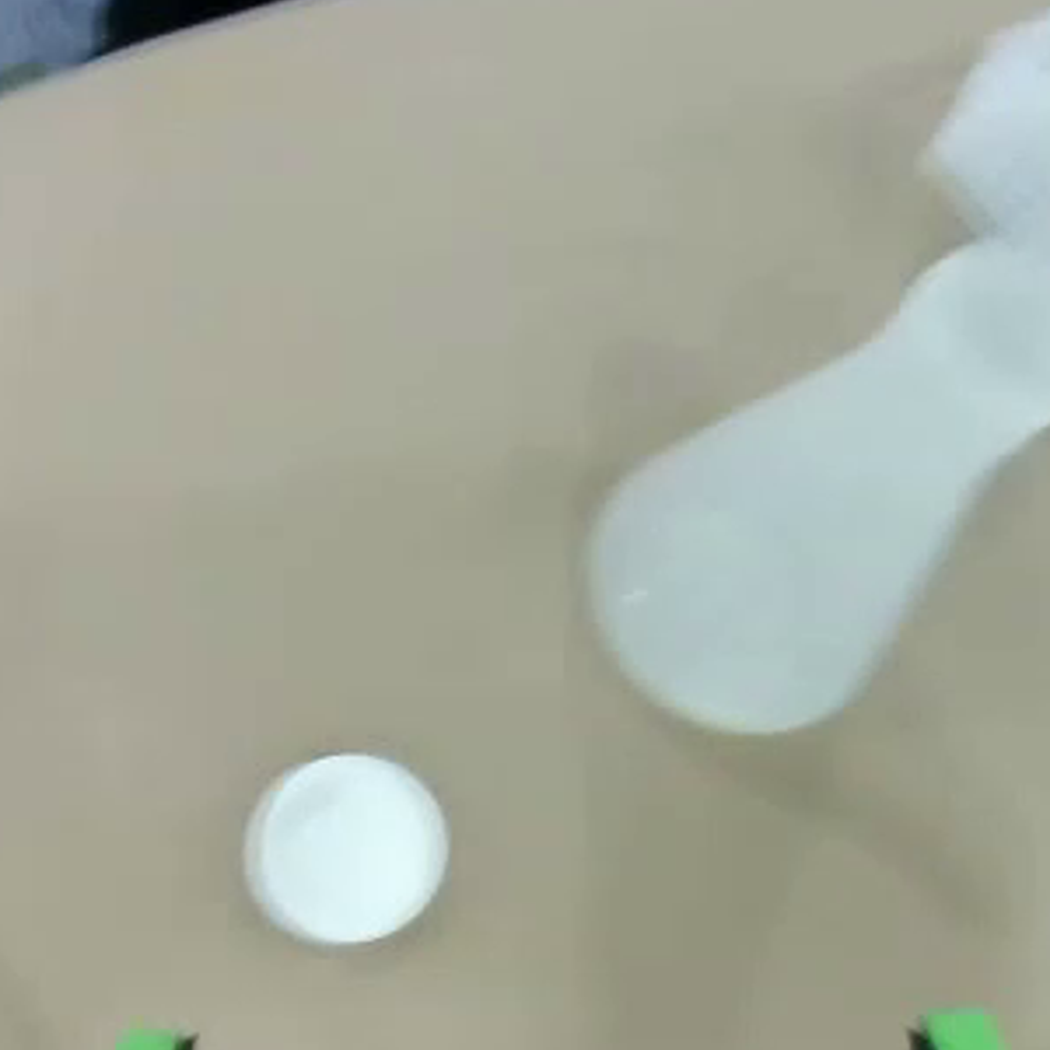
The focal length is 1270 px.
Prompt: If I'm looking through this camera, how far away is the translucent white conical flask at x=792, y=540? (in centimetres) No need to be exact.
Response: I'd estimate 39cm.

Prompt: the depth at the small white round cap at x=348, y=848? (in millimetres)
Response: Somewhere near 356mm.

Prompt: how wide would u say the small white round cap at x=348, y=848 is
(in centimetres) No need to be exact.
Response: Something like 6cm.

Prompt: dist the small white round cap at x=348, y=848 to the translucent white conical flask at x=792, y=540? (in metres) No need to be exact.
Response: 0.16m

